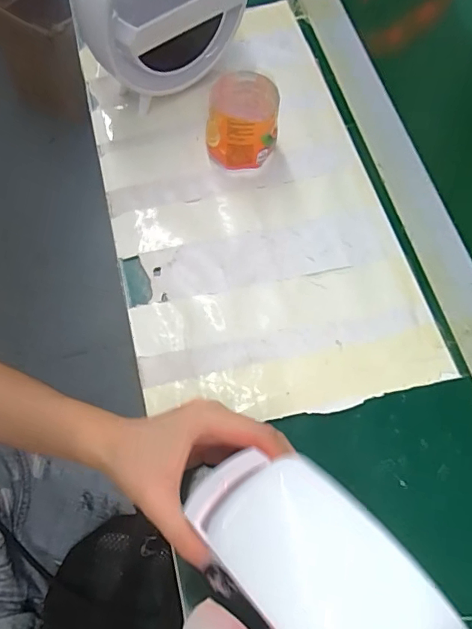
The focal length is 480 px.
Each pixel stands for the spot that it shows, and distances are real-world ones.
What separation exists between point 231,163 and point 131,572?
15.22 inches

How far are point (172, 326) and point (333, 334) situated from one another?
0.128m

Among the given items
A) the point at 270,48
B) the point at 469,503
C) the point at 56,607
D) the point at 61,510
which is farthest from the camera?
the point at 270,48

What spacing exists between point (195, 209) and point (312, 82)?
186 mm

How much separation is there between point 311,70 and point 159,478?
1.399 feet

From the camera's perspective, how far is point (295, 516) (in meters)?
0.199

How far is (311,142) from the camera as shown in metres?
0.471

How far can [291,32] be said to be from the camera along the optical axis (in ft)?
1.761

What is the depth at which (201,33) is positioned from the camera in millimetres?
444

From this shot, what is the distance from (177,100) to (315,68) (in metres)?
0.142

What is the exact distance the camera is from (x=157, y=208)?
428mm

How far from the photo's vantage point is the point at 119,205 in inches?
16.99

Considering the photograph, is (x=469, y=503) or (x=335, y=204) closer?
(x=469, y=503)

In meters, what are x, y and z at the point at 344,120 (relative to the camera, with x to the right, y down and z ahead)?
(0.101, -0.184, 0.478)

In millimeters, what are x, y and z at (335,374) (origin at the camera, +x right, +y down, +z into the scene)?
(74, 46, 372)

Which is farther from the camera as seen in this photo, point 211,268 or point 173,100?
point 173,100

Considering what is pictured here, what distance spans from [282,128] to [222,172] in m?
0.077

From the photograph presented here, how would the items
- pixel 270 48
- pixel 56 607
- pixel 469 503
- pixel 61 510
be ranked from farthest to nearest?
pixel 270 48, pixel 61 510, pixel 56 607, pixel 469 503

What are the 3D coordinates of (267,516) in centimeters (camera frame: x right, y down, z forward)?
(1.3, 8.6, 20.2)

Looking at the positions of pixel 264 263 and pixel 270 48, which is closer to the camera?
pixel 264 263

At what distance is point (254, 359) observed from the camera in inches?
14.82

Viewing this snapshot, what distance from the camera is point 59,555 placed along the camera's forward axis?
1.418 feet

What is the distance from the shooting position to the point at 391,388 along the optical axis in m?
0.372
